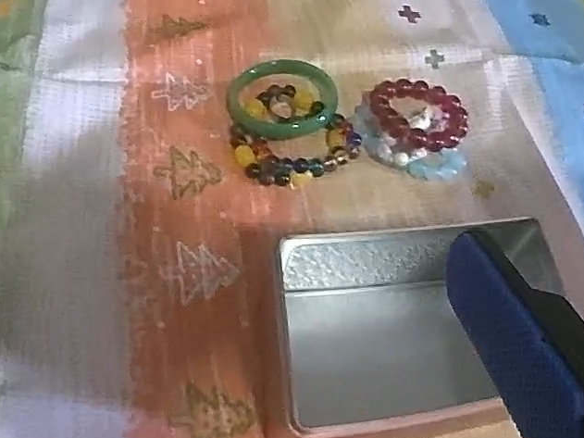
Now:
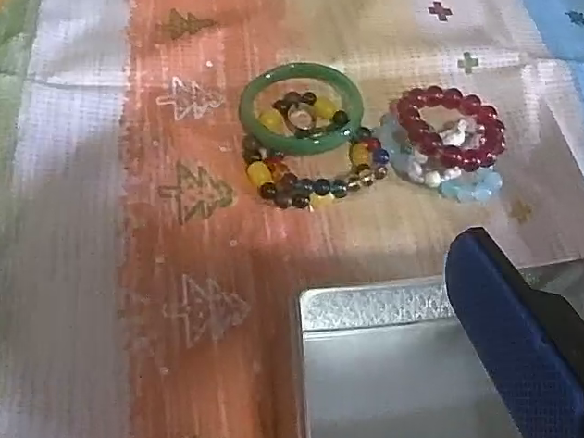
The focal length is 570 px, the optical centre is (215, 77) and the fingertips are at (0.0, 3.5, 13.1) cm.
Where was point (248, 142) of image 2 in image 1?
[235, 129]
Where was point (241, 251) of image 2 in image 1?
[229, 222]
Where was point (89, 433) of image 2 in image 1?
[93, 381]
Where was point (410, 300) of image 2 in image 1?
[383, 262]
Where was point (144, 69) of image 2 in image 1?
[140, 67]
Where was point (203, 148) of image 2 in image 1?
[194, 135]
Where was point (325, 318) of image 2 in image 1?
[305, 278]
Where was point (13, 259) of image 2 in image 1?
[23, 231]
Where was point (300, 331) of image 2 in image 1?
[283, 292]
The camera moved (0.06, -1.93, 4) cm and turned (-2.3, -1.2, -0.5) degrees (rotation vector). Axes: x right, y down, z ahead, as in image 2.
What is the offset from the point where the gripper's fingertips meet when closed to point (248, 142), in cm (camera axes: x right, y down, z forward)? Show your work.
Match in image 1: (235, 129)
Lens distortion: small
With the camera's turn undone = (235, 129) rotated by (2.3, 1.2, 0.5) degrees = (247, 106)
Shift in y = 106 - 142 = -36 px
Pixels from centre = 106 - 77 = 29 px
Depth = (focal length × move down - pixels from centre × move ahead) / shift = (570 × (-1.93) - 29 × 4) / (-36) = (-1100.1 - 116) / (-36) = -1216.1 / (-36) = 33.8 cm
Right of the camera = (x - centre x) × depth / focal length = (248 - 215) × 33.8 / 570 = 2.0 cm
Down from the camera = (y - centre y) × depth / focal length = (142 - 77) × 33.8 / 570 = 3.9 cm
From the fingertips = (right, down, depth) - fingertips = (2.0, 3.9, 33.8) - (0.0, 3.5, 13.1) = (2.0, 0.4, 20.7) cm
Between the fingers? no
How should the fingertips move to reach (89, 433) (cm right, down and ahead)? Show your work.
Match in image 1: (93, 381)
Lens distortion: too large to triangulate
Estimated depth ≈ 21.1 cm
Right of the camera ≈ -5.6 cm
Down from the camera ≈ 15.7 cm
From the fingertips = (right, down, depth) - fingertips = (-5.6, 15.7, 21.1) - (0.0, 3.5, 13.1) = (-5.6, 12.2, 8.0) cm
Between the fingers? no
